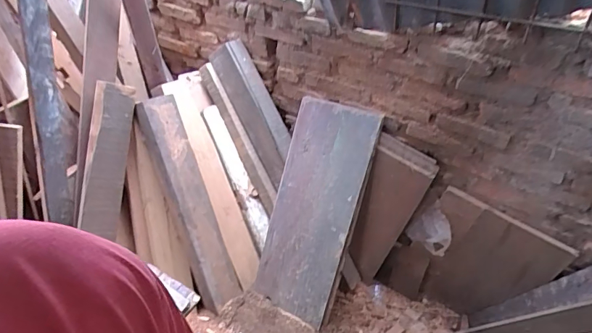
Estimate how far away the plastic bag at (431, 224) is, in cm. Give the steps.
Edges: (440, 200), (412, 241)
Real size ≈ 17.0 cm
Apparent size = sqrt((440 - 412)^2 + (241 - 200)^2) = 50 px
Focal length ≈ 420 px
Distance = focal length * real size / apparent size = 420 * 17.0 / 50 = 142.8 cm
